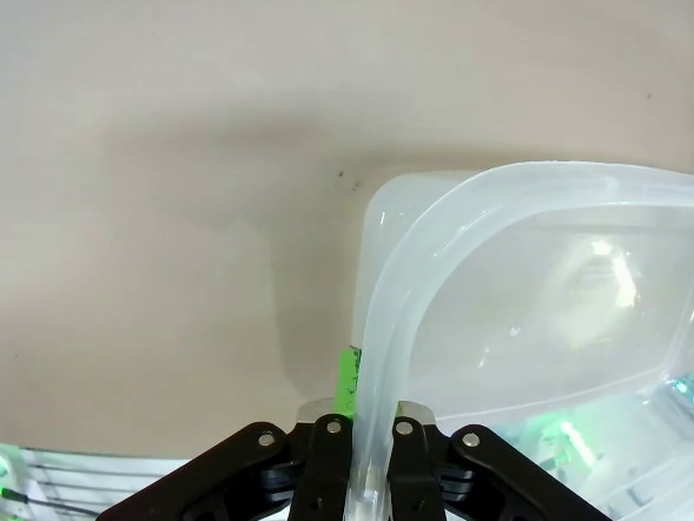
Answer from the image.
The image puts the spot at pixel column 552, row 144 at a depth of 192 millimeters.
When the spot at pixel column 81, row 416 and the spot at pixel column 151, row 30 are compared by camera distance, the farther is the spot at pixel column 81, row 416.
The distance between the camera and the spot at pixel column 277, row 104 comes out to 166 millimeters.
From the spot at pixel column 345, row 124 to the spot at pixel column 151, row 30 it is 92 millimeters.
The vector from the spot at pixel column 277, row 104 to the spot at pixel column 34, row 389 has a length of 204 millimeters.
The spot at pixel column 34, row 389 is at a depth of 190 millimeters.
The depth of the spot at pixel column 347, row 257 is 195 millimeters.
